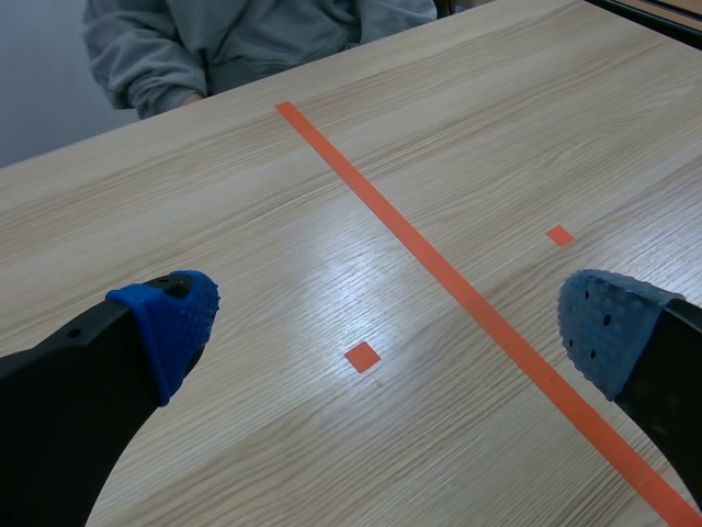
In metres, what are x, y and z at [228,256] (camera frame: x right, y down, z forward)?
(-0.113, -0.014, 0.386)

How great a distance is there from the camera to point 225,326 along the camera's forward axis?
34.4cm

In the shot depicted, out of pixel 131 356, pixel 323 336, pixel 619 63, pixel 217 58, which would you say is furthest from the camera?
pixel 217 58

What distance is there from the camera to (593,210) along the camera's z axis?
414 millimetres

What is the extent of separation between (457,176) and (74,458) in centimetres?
42.3

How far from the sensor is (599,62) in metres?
0.57

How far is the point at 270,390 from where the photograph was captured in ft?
1.03

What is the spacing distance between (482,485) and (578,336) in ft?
0.71

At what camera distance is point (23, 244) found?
39.8cm

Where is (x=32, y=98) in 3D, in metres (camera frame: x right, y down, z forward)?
(-0.732, -0.395, 0.968)

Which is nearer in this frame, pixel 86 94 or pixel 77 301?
pixel 77 301

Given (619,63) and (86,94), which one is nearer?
(619,63)

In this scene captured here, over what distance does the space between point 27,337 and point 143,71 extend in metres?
0.50

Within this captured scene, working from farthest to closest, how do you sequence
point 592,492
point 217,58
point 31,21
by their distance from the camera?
1. point 31,21
2. point 217,58
3. point 592,492

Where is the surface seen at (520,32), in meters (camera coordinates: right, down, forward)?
(0.240, -0.348, 0.621)

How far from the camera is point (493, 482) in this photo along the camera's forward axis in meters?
0.28

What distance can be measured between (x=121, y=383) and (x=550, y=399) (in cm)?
29.9

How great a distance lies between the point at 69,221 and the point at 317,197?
241 mm

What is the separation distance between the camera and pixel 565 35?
613 mm

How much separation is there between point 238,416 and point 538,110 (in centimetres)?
46.8

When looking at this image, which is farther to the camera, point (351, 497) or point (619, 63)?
point (619, 63)

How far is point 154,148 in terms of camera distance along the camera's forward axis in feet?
1.56

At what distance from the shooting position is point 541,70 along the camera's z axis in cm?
55.9
